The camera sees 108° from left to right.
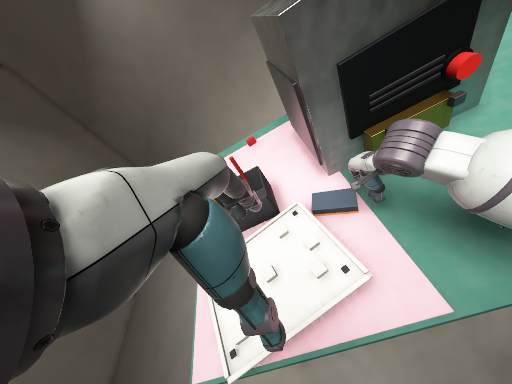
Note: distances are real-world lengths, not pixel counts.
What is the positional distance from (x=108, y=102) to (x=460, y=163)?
2.770 m

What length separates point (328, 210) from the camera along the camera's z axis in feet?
1.880

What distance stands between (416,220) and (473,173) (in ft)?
0.772

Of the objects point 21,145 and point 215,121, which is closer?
point 21,145

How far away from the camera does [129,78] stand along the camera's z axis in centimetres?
194.0

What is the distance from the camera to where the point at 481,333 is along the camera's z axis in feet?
2.524

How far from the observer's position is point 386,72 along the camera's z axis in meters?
0.453

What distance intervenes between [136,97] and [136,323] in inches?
88.02

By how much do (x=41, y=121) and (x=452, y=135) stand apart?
2.854m

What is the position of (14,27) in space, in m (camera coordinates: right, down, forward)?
(-2.027, -1.381, 1.579)

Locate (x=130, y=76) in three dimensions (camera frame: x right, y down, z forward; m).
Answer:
(-1.288, -1.185, 1.930)

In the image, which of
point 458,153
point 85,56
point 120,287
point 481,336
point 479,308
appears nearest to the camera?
point 120,287

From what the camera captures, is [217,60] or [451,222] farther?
[217,60]

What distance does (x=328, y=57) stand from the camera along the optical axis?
0.423 metres

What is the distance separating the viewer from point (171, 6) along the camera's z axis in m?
1.647

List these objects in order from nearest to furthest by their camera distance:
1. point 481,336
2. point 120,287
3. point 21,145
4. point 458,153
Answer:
1. point 120,287
2. point 458,153
3. point 481,336
4. point 21,145

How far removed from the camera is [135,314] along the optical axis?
1.697 metres

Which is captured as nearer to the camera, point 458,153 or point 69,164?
point 458,153

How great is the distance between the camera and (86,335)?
140.2 cm

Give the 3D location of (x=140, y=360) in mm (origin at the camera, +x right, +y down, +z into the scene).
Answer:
(-861, 1256, 1402)

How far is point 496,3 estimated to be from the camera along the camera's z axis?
407mm

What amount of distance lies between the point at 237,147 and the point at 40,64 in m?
2.206

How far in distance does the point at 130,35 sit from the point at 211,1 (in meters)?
0.801
